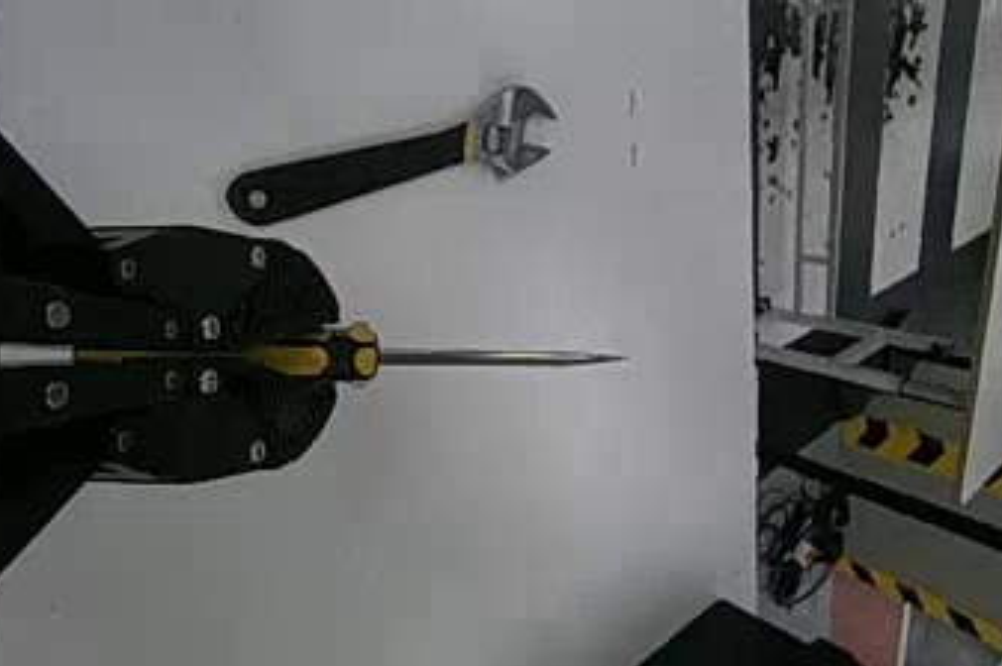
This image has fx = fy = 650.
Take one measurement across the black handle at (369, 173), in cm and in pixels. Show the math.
True size ≈ 12.5 cm
Endpoints: (231, 204), (463, 153)
Size in the image = sqrt((463 - 231)^2 + (204 - 153)^2) = 238 px
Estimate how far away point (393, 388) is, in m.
0.376
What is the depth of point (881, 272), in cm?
239.7
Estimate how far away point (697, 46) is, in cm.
46.9
